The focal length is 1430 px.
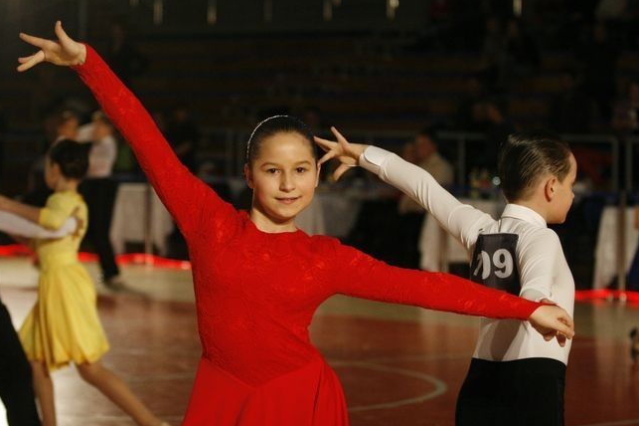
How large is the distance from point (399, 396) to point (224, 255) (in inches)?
202

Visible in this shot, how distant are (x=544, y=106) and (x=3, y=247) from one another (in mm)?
7483

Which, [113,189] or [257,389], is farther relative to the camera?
[113,189]

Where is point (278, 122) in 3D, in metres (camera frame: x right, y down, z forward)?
(-0.12, -0.26, 4.10)

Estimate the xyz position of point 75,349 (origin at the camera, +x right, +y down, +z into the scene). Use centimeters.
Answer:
(-122, 68, 714)

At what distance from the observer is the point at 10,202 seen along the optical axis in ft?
22.7

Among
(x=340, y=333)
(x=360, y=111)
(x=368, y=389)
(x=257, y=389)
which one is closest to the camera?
(x=257, y=389)

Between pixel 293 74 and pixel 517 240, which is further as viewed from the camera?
pixel 293 74

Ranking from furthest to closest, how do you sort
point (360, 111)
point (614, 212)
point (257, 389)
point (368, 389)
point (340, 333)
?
1. point (360, 111)
2. point (614, 212)
3. point (340, 333)
4. point (368, 389)
5. point (257, 389)

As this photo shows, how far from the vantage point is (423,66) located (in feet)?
72.0

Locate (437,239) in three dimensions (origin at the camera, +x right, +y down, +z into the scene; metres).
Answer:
(1.21, 0.27, 14.68)

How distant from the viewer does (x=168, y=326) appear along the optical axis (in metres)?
11.9

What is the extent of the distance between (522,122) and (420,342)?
8.77 metres

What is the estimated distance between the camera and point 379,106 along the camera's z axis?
2175 centimetres

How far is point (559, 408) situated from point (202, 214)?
1322mm

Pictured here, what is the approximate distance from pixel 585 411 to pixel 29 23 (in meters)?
15.3

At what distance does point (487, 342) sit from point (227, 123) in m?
17.8

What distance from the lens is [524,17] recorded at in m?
22.6

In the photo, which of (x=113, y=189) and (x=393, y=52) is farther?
(x=393, y=52)

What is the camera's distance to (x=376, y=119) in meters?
21.4

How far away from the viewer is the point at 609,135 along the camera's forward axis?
16824 millimetres

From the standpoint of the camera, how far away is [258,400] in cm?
406

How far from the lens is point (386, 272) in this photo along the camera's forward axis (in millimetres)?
4089
